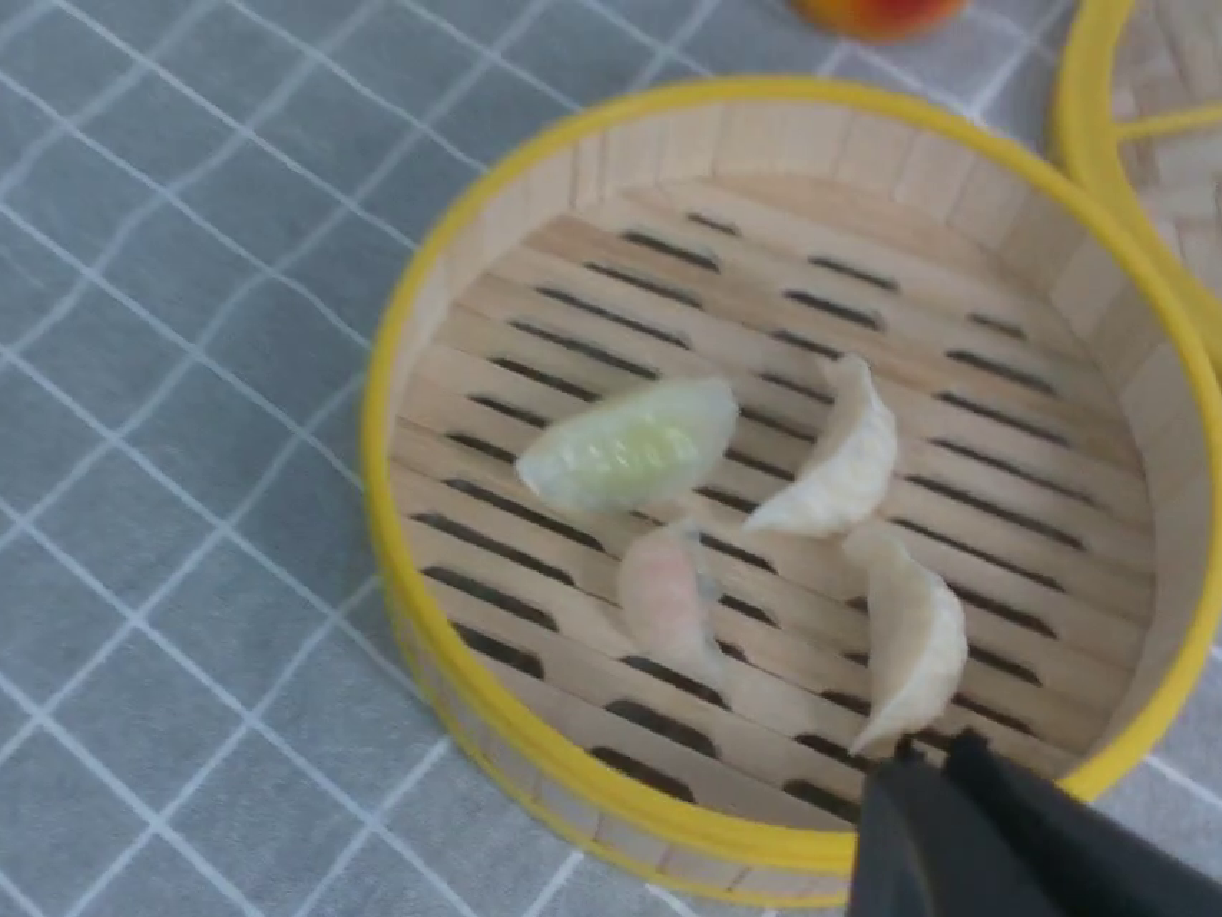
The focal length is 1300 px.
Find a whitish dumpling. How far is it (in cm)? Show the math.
Position in the image: (831, 499)
Edge pixels: (802, 535), (873, 385)
Size in pixels = √((873 − 802)² + (535 − 385)²) = 166 px
Real size ≈ 4.7 cm
Distance from the camera = focal length × real size ÷ size in pixels = 1300 × 4.7 ÷ 166 = 36.8 cm
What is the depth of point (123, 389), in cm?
42.5
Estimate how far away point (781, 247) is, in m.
0.398
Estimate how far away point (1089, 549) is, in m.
0.351
